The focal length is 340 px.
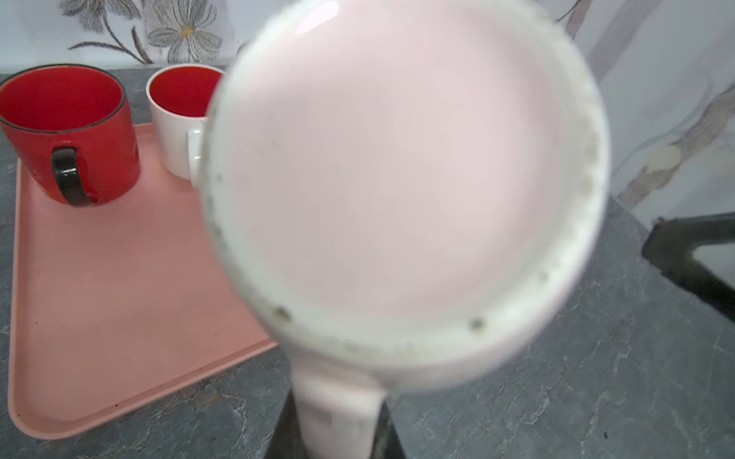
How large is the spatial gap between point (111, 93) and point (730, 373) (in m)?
0.691

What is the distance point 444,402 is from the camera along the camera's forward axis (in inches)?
11.77

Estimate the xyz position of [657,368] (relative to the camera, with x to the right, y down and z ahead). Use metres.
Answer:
(0.297, 0.133, 0.391)

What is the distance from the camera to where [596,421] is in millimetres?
333

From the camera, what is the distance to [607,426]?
0.334 meters

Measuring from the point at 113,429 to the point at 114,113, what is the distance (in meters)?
0.215

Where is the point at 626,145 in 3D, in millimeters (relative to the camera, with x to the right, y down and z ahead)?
(435, -136, 608)

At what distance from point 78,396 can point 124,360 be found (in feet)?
0.099

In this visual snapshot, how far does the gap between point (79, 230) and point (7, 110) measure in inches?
3.94

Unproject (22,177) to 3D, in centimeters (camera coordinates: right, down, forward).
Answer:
(-30.9, -4.3, 27.3)

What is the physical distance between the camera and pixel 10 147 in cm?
30.1

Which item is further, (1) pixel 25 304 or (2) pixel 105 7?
(2) pixel 105 7

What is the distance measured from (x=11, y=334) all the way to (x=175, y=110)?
0.706 ft

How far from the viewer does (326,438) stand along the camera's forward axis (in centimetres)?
6.4

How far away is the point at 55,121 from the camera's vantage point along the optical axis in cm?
27.3

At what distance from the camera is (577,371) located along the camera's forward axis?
357 mm

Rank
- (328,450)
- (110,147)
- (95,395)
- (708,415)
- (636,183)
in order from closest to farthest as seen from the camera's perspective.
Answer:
(328,450), (95,395), (110,147), (708,415), (636,183)

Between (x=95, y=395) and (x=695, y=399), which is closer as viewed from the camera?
(x=95, y=395)

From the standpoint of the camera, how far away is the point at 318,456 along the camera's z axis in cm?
6.6

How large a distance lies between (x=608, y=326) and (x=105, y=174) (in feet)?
1.726

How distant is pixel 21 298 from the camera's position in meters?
0.231

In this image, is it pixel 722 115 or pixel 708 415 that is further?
pixel 722 115

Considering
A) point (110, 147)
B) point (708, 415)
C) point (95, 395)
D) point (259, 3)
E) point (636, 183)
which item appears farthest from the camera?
point (636, 183)
